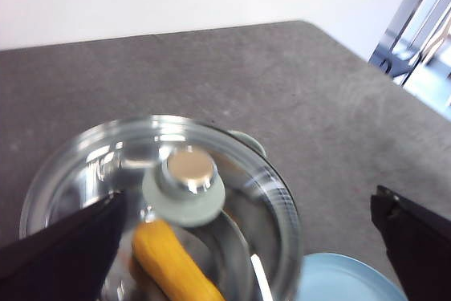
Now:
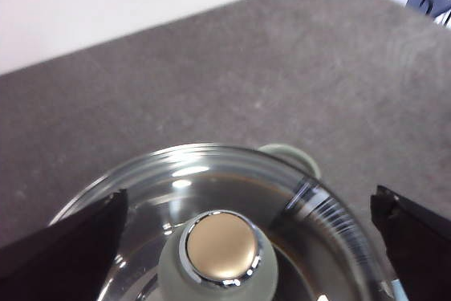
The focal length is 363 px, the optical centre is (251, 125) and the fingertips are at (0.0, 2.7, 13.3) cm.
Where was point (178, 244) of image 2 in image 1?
[161, 164]
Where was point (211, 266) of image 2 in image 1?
[182, 176]
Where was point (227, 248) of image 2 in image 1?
[194, 170]
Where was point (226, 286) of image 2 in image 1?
[189, 192]
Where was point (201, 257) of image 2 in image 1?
[177, 171]
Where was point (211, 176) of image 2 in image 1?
[186, 144]
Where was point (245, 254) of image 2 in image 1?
[204, 175]
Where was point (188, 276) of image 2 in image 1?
[167, 182]
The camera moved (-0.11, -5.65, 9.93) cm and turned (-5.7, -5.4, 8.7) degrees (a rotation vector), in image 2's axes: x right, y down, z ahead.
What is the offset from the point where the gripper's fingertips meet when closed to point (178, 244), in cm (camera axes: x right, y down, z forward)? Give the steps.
In image 1: (161, 164)
Lens distortion: small
Corrected for the turn = (161, 164) rotated by (5.7, 5.4, -8.7) degrees = (201, 138)
Parallax in y = 138 − 244 = -106 px
Pixels from centre = 138 − 125 = 13 px
Depth = (focal length × move down − pixels from centre × move ahead) ÷ parallax = (363 × (-5.65) − 13 × 9.93) ÷ (-106) = (-2050.95 − 129.09) ÷ (-106) = -2180.04 ÷ (-106) = 20.6 cm
Right of the camera = (x − centre x) × depth ÷ focal length = (178 − 251) × 20.6 ÷ 363 = -4.1 cm
Down from the camera = (y − centre y) × depth ÷ focal length = (244 − 125) × 20.6 ÷ 363 = 6.8 cm
From the fingertips = (right, down, depth) − fingertips = (-4.1, 6.8, 20.6) − (0.0, 2.7, 13.3) = (-4.1, 4.1, 7.3) cm
If I closed now, would that point be between the fingertips? no
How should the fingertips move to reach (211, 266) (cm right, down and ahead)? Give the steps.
In image 1: (182, 176)
Lens distortion: small
Corrected for the turn = (182, 176) rotated by (5.7, 5.4, -8.7) degrees = (223, 146)
Parallax in y = 146 − 266 = -120 px
Pixels from centre = 146 − 125 = 21 px
Depth = (focal length × move down − pixels from centre × move ahead) ÷ parallax = (363 × (-5.65) − 21 × 9.93) ÷ (-120) = (-2050.95 − 208.53) ÷ (-120) = -2259.48 ÷ (-120) = 18.8 cm
Right of the camera = (x − centre x) × depth ÷ focal length = (211 − 251) × 18.8 ÷ 363 = -2.1 cm
Down from the camera = (y − centre y) × depth ÷ focal length = (266 − 125) × 18.8 ÷ 363 = 7.3 cm
From the fingertips = (right, down, depth) − fingertips = (-2.1, 7.3, 18.8) − (0.0, 2.7, 13.3) = (-2.1, 4.6, 5.5) cm
If I closed now, would that point be between the fingertips? no
